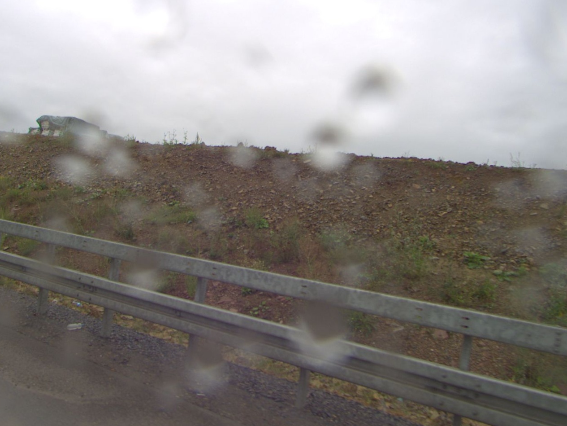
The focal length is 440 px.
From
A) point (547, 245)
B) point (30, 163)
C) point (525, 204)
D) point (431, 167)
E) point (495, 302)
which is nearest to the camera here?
point (495, 302)

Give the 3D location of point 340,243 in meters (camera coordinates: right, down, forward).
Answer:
(1.34, 0.71, 10.69)

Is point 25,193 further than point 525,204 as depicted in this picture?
Yes

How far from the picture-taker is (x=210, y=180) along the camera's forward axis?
14874mm

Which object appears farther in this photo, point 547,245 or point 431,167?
point 431,167

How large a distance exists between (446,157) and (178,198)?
827 centimetres

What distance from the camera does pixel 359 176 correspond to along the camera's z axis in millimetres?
13814

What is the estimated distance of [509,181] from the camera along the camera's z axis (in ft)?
40.6

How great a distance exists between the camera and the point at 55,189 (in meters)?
15.4

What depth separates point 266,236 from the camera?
11.3 metres

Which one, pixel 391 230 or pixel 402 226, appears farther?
pixel 391 230

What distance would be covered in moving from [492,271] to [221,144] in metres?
11.6

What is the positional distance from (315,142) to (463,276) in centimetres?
758

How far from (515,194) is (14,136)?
78.8 ft

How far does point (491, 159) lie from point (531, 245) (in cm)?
404

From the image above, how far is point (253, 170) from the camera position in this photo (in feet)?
49.8

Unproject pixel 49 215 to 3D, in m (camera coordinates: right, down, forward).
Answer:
(-7.35, 0.07, 13.15)

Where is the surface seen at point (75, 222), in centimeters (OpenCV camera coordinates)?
(-604, 26, 1231)

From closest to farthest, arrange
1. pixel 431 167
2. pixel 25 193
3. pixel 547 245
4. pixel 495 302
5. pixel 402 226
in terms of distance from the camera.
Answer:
1. pixel 495 302
2. pixel 402 226
3. pixel 547 245
4. pixel 431 167
5. pixel 25 193

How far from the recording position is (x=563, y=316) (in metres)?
7.89

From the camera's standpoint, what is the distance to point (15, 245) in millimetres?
11922

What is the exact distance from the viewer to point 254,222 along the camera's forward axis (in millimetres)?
11876

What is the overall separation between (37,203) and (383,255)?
10822mm
